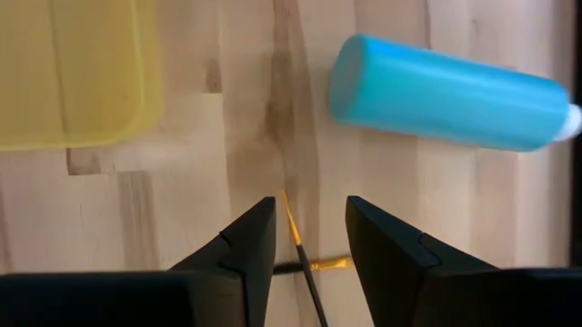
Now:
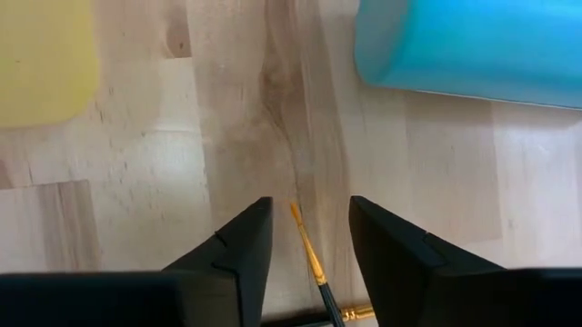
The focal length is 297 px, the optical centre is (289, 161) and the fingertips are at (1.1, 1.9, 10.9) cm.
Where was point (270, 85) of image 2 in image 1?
[272, 113]
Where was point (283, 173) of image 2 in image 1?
[277, 172]
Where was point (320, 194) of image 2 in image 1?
[300, 186]
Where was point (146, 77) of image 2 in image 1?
[191, 105]
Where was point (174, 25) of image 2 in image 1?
[210, 71]
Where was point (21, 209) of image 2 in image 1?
[106, 187]
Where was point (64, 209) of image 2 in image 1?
[133, 189]
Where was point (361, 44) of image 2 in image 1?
[333, 91]
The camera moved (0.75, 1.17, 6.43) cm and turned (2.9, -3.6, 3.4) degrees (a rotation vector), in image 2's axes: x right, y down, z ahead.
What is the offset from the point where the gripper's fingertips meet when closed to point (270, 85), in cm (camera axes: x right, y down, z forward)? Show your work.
Match in image 1: (272, 113)
Lens distortion: small
Without the rotation = (272, 113) rotated by (-2.9, 3.6, -3.4) degrees = (288, 129)
Disparity in y = 129 - 85 = 44 px
Pixels from centre = 129 - 161 = -32 px
Depth = (focal length · move down - pixels from centre · move ahead) / disparity = (297 · 1.17 - (-32) · 6.43) / 44 = (347.49 - (-205.76)) / 44 = 553.25 / 44 = 12.6 cm
Right of the camera = (x - centre x) · depth / focal length = (270 - 289) · 12.6 / 297 = -0.8 cm
Down from the camera = (y - centre y) · depth / focal length = (85 - 161) · 12.6 / 297 = -3.2 cm
From the fingertips = (right, down, depth) - fingertips = (-0.8, -3.2, 12.6) - (1.1, 1.9, 10.9) = (-1.9, -5.1, 1.7) cm
Would the fingertips close on that exact spot? no
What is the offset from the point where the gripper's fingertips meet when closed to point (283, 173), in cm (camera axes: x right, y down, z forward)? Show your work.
Match in image 1: (277, 172)
Lens distortion: small
Without the rotation = (277, 172) rotated by (-2.9, 3.6, -3.4) degrees = (297, 187)
Disparity in x = 297 - 283 = 14 px
Pixels from centre = 297 - 289 = 8 px
Depth = (focal length · move right - pixels from centre · move ahead) / disparity = (297 · 0.75 - 8 · 6.43) / 14 = (222.75 - 51.44) / 14 = 171.31 / 14 = 12.2 cm
Right of the camera = (x - centre x) · depth / focal length = (283 - 289) · 12.2 / 297 = -0.2 cm
Down from the camera = (y - centre y) · depth / focal length = (173 - 161) · 12.2 / 297 = 0.5 cm
From the fingertips = (right, down, depth) - fingertips = (-0.2, 0.5, 12.2) - (1.1, 1.9, 10.9) = (-1.3, -1.4, 1.3) cm
Would the fingertips close on that exact spot? no
